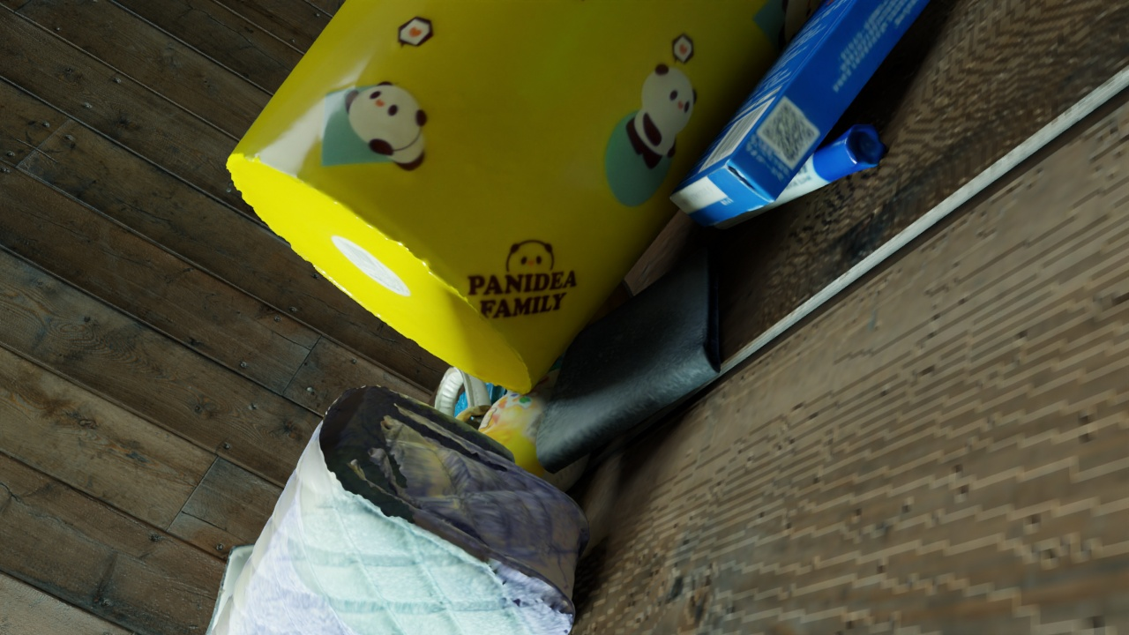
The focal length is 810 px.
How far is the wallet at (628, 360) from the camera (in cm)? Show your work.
Endpoints: (536, 436), (717, 311)
True span ≈ 10.8 cm
Apparent span = √((717 − 536)² + (436 − 311)²) = 220 px
Depth = focal length × true span ÷ apparent span = 810 × 10.8 ÷ 220 = 39.8 cm
